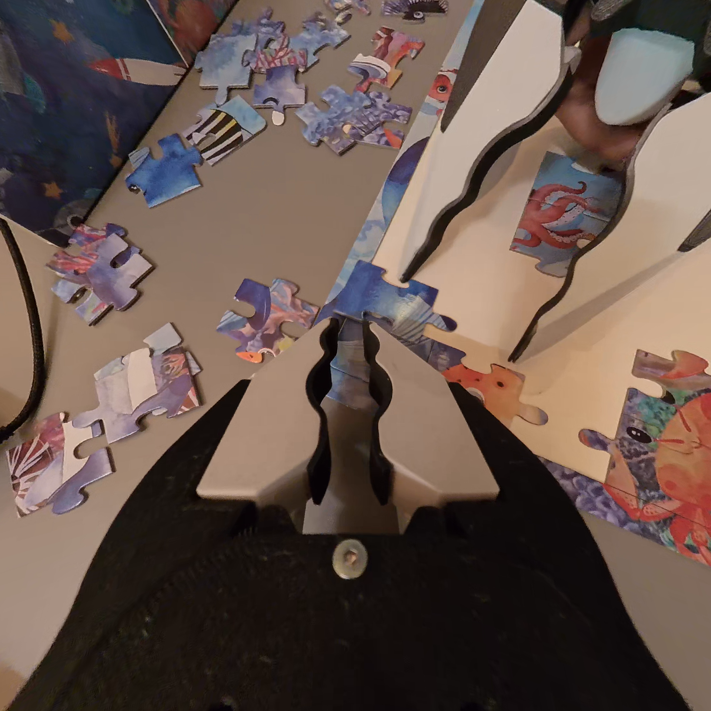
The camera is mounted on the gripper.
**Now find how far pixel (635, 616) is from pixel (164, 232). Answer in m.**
0.297 m

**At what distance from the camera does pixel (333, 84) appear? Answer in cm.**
20.0 cm

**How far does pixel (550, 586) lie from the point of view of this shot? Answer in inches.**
1.9 in

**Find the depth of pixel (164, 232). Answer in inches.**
7.0 in

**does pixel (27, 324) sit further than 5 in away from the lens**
yep

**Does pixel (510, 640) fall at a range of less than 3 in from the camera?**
yep

